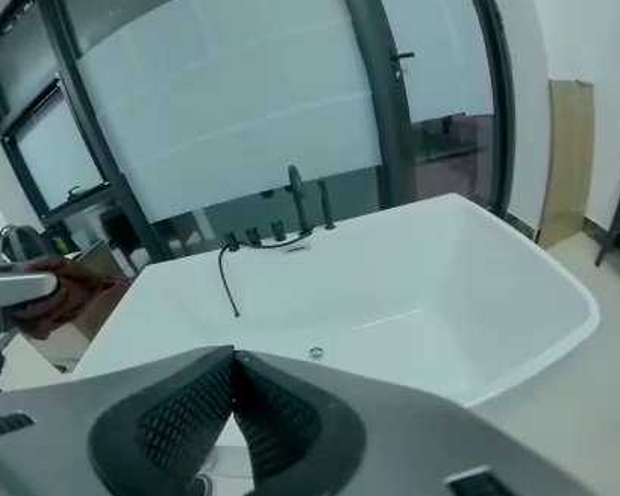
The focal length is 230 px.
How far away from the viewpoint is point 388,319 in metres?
0.889

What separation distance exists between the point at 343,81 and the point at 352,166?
1.240ft

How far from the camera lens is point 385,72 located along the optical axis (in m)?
0.842

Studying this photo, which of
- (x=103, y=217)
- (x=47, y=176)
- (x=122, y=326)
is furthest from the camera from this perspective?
(x=103, y=217)

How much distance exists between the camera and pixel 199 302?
0.832 m

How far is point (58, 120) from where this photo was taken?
2.228 feet

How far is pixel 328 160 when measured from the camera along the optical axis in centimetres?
104.5

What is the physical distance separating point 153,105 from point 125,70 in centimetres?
24.5

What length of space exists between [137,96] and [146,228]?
0.726 m

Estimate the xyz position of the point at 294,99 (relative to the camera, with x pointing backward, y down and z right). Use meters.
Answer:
(-0.890, -0.635, -0.037)

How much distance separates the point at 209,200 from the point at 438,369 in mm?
1187

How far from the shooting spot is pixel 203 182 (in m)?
1.027

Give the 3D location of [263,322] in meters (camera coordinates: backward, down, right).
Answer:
(-0.896, 0.303, -0.181)

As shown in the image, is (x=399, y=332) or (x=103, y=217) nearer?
(x=399, y=332)

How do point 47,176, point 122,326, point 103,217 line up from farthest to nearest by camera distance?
point 103,217
point 47,176
point 122,326

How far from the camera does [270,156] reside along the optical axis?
100.7cm

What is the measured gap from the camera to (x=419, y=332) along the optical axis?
817 mm

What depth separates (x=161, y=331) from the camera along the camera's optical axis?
2.468 ft

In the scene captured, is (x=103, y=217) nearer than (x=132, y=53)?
No

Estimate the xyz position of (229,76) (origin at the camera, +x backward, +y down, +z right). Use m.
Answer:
(-0.801, -0.740, -0.303)

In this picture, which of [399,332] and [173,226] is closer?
[399,332]

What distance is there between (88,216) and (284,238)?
5.320 ft

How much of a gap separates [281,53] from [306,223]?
0.725 meters
